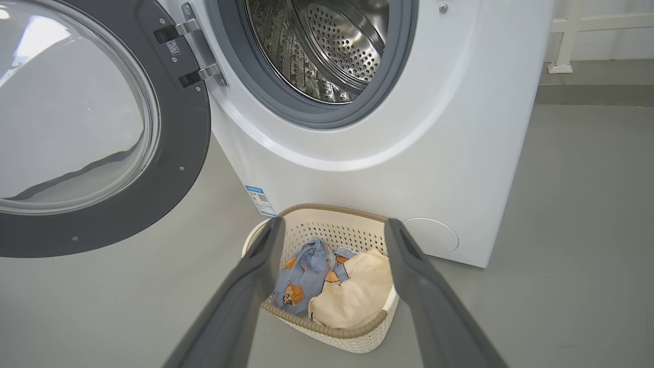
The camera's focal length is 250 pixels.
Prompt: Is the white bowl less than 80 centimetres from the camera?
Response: can't see any white bowl

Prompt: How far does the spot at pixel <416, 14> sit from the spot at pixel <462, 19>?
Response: ~4.8 centimetres

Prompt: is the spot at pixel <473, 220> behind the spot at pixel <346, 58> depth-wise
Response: nope

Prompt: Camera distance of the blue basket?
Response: no blue basket visible

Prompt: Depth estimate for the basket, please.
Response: ~51.8 centimetres

